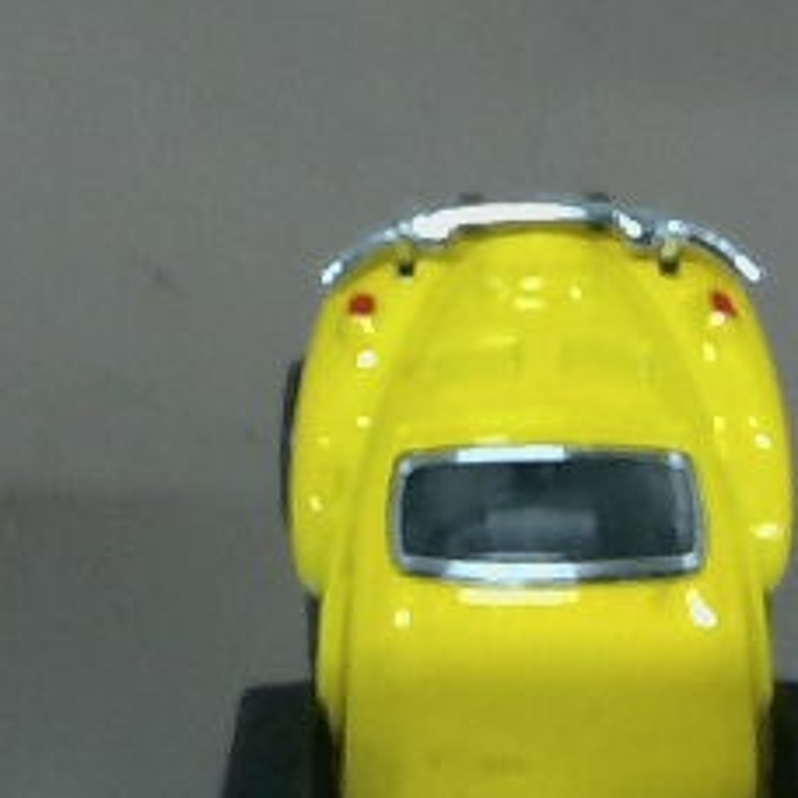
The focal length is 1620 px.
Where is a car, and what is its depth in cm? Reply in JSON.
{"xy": [540, 456], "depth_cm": 13.6}
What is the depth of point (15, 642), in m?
0.284
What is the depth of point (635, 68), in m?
0.276
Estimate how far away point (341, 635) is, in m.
0.140
